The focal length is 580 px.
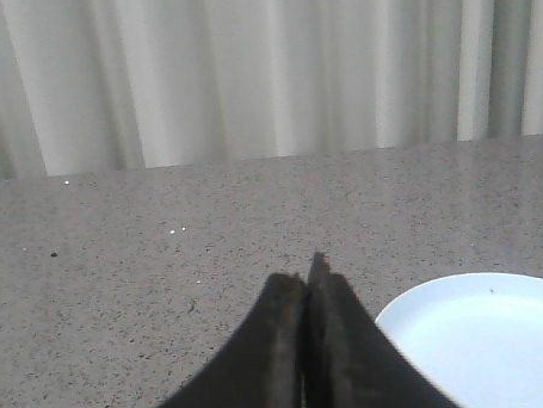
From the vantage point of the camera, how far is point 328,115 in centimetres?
76.0

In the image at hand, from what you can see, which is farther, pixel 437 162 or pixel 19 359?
pixel 437 162

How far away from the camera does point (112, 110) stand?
2.534 feet

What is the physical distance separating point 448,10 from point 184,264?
0.43 metres

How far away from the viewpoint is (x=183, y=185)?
718mm

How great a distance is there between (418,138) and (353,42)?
0.517ft

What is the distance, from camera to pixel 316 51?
2.354ft

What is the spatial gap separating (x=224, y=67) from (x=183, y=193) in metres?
0.17

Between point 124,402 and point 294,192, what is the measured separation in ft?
1.06

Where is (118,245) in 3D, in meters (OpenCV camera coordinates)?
(-0.152, 0.041, 0.601)

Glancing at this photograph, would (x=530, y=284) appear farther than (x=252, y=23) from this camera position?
No

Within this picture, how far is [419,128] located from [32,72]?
1.601 ft

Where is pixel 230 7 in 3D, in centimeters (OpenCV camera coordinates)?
(-4.9, -23.6, 70.1)

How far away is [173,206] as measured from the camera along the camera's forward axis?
0.67m

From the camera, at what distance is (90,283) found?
1.781 ft

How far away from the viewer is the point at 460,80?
72.0cm

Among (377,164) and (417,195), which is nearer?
(417,195)

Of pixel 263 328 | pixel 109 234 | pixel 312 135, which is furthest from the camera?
pixel 312 135

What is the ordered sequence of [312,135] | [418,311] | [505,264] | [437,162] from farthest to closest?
[312,135]
[437,162]
[505,264]
[418,311]

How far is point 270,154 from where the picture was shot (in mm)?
779

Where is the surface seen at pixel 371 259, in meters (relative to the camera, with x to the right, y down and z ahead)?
(0.090, 0.050, 0.524)

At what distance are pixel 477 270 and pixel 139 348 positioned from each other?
28.2cm

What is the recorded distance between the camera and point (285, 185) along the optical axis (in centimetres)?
68.6
